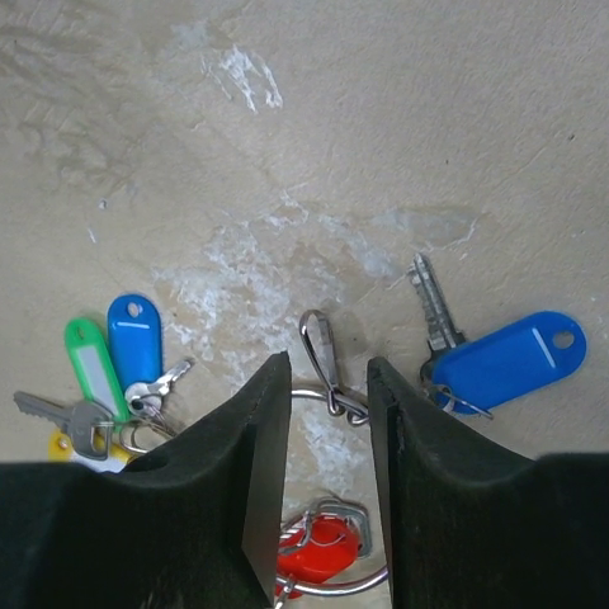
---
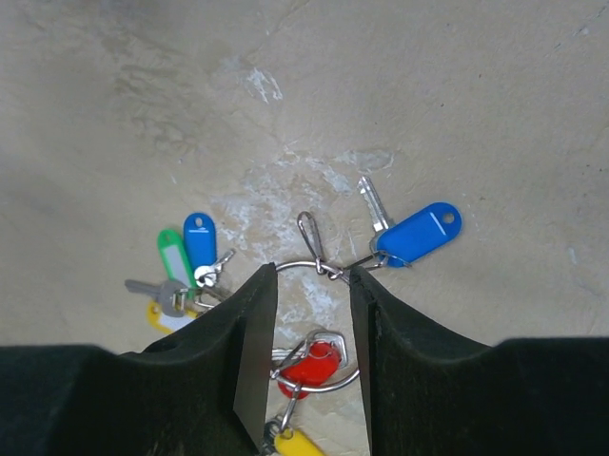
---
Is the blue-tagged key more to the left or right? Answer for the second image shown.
Left.
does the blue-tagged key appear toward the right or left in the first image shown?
Left.
